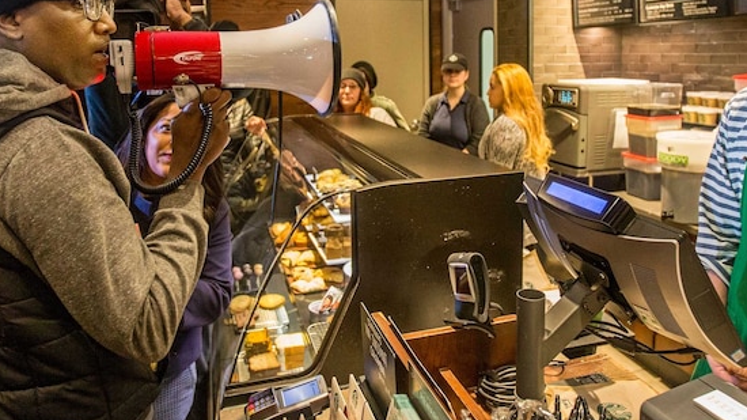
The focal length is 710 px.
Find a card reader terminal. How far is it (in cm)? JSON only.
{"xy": [285, 403], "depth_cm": 102.6}
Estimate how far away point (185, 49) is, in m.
1.027
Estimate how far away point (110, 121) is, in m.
1.513
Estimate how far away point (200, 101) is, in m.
1.058
